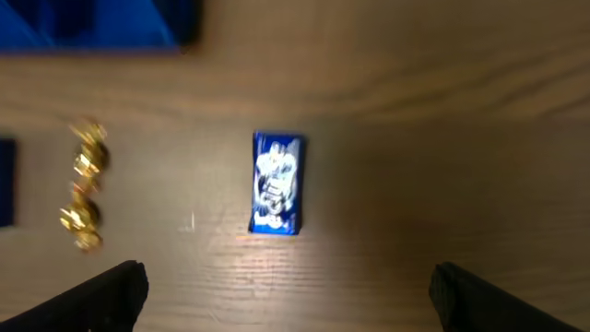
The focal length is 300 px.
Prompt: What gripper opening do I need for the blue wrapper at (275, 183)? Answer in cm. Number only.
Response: 3.7

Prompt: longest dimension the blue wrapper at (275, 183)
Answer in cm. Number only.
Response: 7.6

